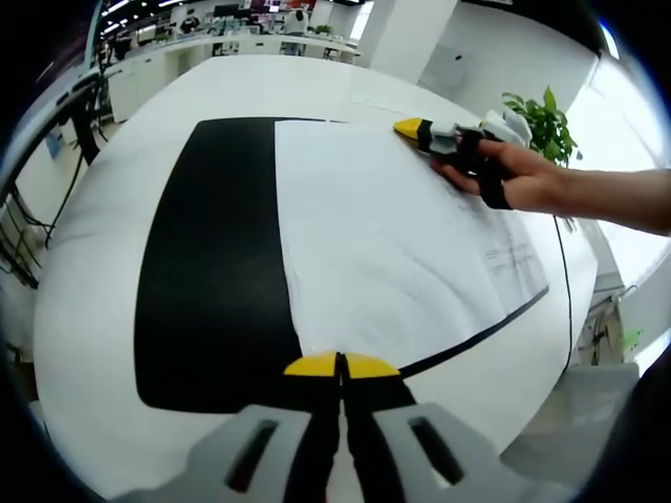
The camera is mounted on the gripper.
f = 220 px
What's the depth to point 163,274 (meters)?
0.116m
Please compute the straight-line distance between point 370,180 and point 197,274. Answer in meters.
0.178m
Between point 197,274 and point 370,180, how much farther out is the latter (meters)?
0.090m
which one is more distant point 275,70 or point 493,220
Point 275,70
